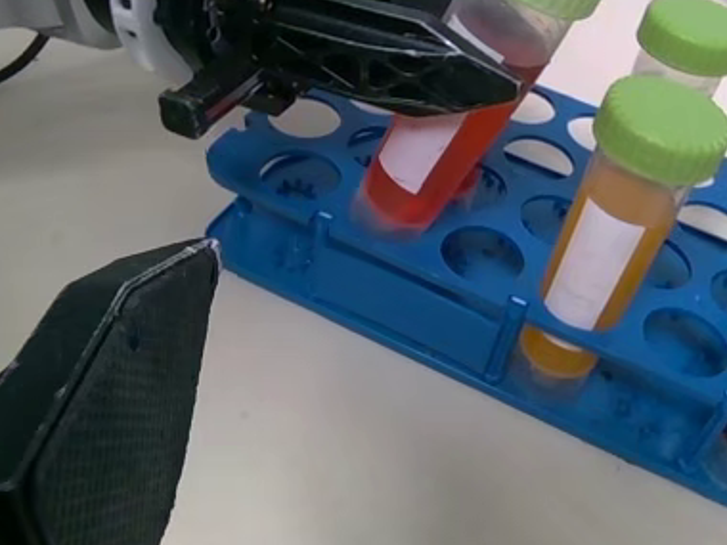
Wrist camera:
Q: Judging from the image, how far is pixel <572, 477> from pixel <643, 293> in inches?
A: 2.5 inches
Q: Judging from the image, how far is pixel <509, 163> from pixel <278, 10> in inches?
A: 5.1 inches
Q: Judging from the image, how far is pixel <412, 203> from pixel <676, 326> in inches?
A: 3.7 inches
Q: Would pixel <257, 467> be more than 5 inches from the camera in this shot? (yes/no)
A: Yes
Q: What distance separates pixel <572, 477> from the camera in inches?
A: 9.6 inches
